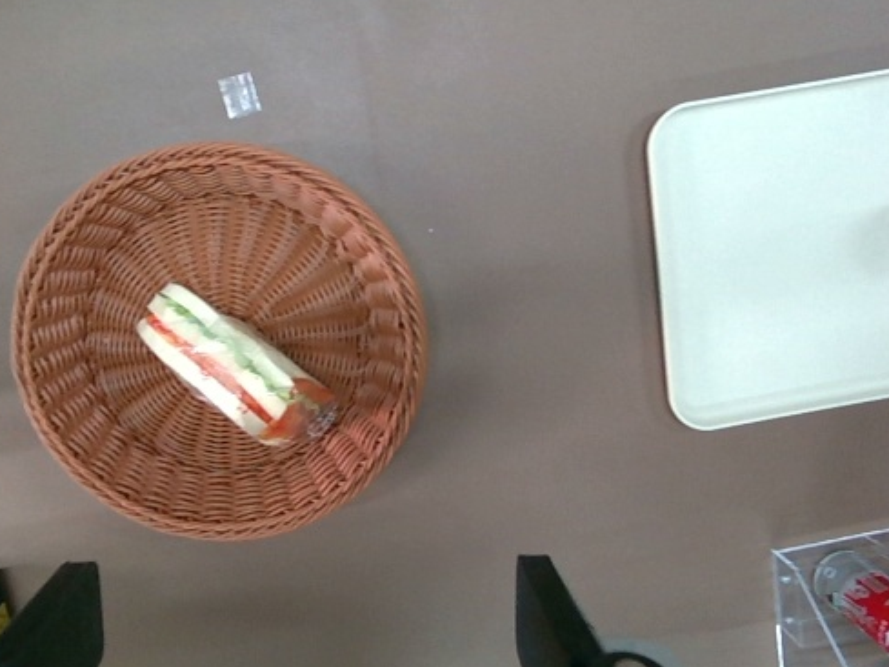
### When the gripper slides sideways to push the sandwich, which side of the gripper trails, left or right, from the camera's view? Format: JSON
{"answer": "right"}

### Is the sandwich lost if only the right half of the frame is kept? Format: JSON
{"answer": "yes"}

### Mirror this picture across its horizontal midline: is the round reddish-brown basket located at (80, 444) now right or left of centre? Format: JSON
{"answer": "left"}

